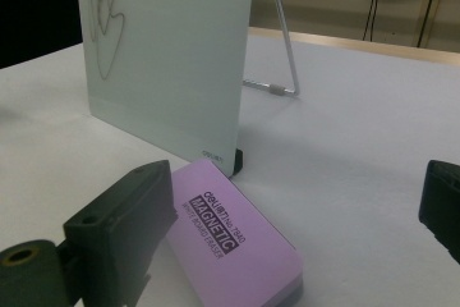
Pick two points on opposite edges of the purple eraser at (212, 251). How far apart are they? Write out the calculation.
Actual span ≈ 4.9 cm
Edge pixels: (188, 275), (256, 209)
Span in the image = √((256 − 188)² + (275 − 209)²) = 95 px
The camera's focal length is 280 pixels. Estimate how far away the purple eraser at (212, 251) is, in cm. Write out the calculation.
Distance = focal length × actual span ÷ span in the image = 280 × 4.9 ÷ 95 = 14.4 cm
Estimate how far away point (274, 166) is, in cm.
23.1
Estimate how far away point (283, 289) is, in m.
0.13
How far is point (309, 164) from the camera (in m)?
0.23
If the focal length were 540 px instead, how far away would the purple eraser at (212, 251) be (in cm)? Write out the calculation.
Distance = focal length × actual span ÷ span in the image = 540 × 4.9 ÷ 95 = 27.9 cm
